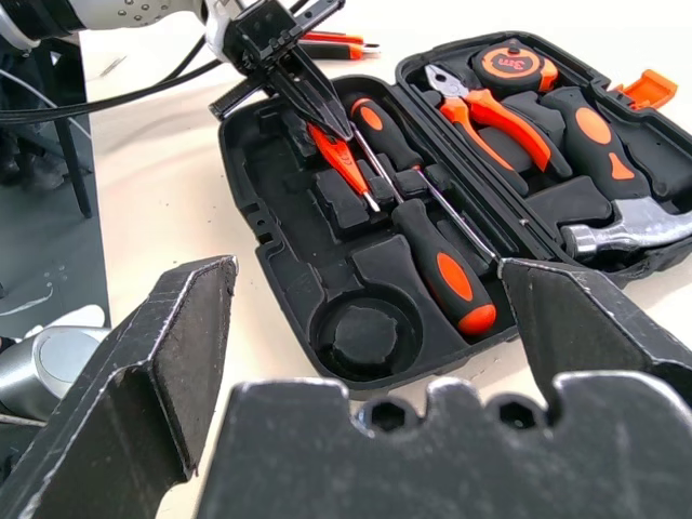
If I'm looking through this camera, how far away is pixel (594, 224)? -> 10.1 inches
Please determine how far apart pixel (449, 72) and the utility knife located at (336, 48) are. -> 5.0 inches
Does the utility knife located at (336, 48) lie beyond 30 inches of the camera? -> nope
